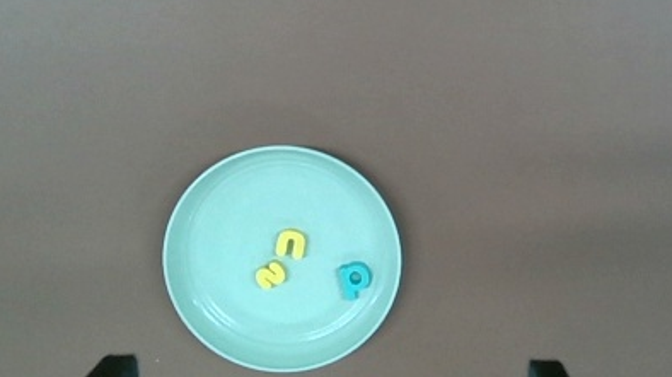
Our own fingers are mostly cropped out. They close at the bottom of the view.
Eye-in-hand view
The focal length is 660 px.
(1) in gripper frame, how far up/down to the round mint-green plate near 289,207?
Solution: down: 4.9cm
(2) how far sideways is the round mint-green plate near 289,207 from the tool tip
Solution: left: 6.5cm
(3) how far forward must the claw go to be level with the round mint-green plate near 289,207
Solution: 39.6cm
